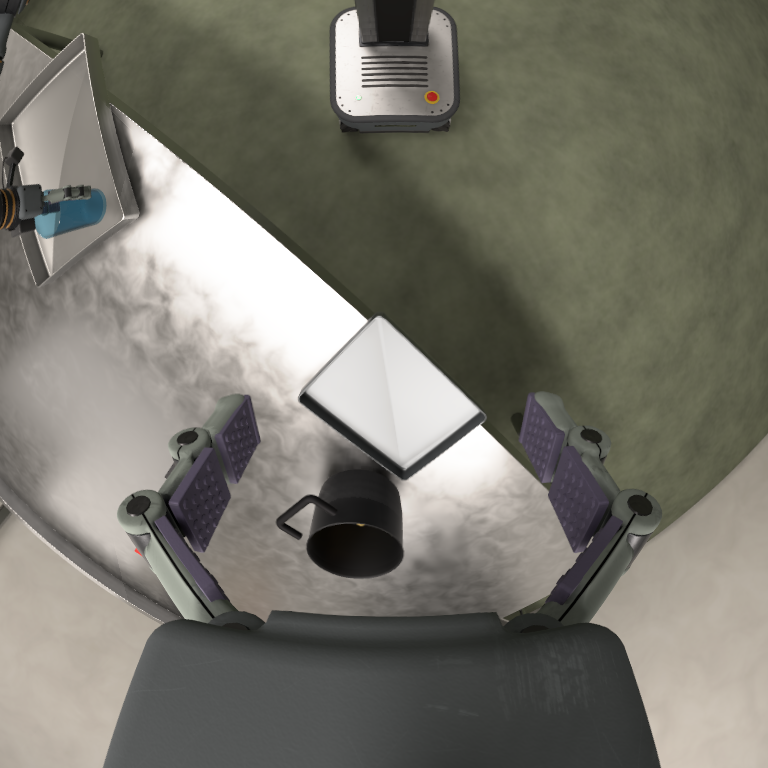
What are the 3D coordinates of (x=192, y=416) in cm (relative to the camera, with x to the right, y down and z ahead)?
(-41.0, 7.0, 70.5)

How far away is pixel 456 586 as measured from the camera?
979mm

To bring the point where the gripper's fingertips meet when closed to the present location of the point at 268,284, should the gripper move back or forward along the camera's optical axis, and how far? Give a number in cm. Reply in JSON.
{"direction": "forward", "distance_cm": 43.9}

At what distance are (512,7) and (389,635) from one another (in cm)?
183.0

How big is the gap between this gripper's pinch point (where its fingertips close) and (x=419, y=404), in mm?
542

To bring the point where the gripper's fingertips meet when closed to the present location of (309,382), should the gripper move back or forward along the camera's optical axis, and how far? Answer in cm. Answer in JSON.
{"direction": "forward", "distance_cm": 50.0}

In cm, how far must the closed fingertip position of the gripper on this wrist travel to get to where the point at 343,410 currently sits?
55.4

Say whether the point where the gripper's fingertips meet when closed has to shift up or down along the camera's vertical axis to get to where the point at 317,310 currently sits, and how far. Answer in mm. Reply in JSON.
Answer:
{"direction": "up", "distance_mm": 137}

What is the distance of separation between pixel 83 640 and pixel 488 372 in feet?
11.805

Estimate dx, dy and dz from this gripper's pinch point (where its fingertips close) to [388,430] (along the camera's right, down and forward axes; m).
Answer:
(0.007, 0.078, 0.566)

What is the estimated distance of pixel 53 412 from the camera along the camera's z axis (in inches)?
28.33

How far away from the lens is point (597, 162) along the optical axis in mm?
1145

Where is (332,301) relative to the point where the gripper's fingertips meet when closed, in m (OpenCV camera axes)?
(-0.088, -0.150, 0.453)

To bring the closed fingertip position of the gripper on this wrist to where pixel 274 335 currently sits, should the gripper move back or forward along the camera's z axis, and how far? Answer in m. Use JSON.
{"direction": "forward", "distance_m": 0.481}

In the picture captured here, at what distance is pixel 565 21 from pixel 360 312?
1.629 meters

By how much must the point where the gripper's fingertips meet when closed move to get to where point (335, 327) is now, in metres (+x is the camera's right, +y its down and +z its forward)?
(-0.085, -0.109, 0.474)

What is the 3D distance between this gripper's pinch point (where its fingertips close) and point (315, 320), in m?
0.498

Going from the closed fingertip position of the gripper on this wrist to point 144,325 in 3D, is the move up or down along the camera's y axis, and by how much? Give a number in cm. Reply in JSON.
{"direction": "up", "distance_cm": 12.9}

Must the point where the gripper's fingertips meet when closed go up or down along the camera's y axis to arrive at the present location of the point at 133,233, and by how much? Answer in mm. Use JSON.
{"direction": "up", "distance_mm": 292}

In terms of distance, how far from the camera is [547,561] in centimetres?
93.0
